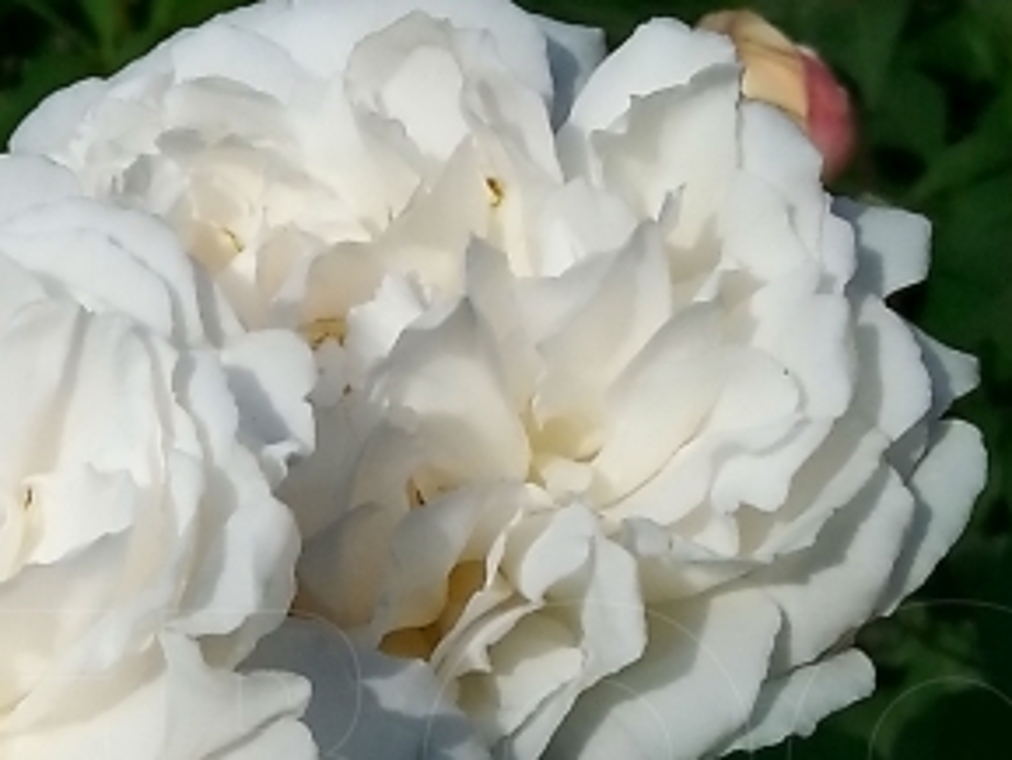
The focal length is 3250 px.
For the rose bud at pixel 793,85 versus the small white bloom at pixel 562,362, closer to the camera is the small white bloom.
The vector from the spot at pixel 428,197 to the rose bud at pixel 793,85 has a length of 8.5 centimeters.
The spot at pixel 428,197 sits 29.0 centimeters from the camera.
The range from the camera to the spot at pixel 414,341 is 27.9 centimeters.
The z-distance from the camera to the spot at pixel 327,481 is 27.5 centimeters.
